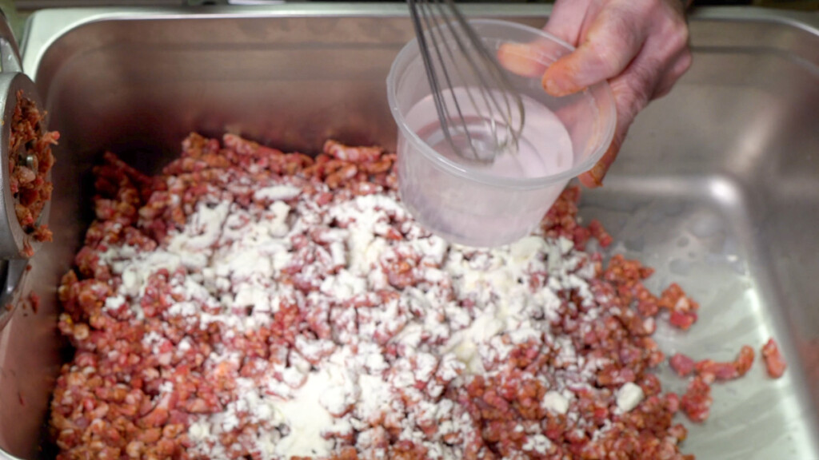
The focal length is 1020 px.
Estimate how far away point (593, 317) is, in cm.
62.8
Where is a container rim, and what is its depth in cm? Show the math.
Pixel: (483, 176)
Opposite edges: (386, 93), (608, 148)
Size in pixels = √((608 − 386)² + (148 − 93)²) = 229 px
Real size ≈ 11.2 cm
Distance = focal length × real size / size in pixels = 1020 × 11.2 / 229 = 49.9 cm
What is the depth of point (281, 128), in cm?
67.5
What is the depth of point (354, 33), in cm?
62.0
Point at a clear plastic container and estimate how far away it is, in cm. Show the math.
Pixel: (511, 176)
Opposite edges: (403, 200), (606, 84)
Size in pixels = √((606 − 403)² + (200 − 84)²) = 234 px
Real size ≈ 12.7 cm
Distance = focal length × real size / size in pixels = 1020 × 12.7 / 234 = 55.4 cm
